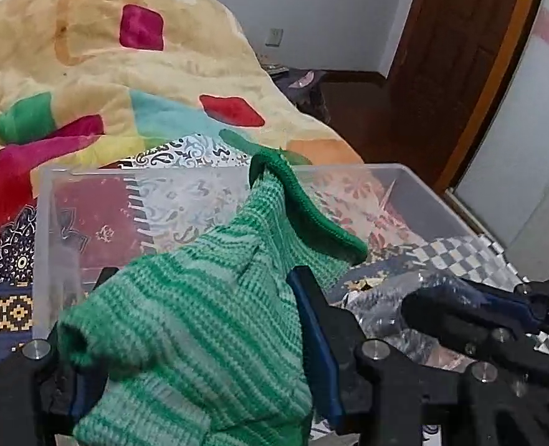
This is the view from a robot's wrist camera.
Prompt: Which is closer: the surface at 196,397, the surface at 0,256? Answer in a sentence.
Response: In this photo, of the surface at 196,397 and the surface at 0,256, the one closer to the camera is the surface at 196,397.

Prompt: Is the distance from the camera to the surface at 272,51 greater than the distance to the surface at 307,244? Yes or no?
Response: Yes.

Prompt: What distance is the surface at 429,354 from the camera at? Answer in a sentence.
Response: Along the camera's viewing axis, the surface at 429,354 is 16.3 cm out.

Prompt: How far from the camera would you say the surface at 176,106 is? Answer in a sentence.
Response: The photo places the surface at 176,106 at a depth of 46.1 cm.

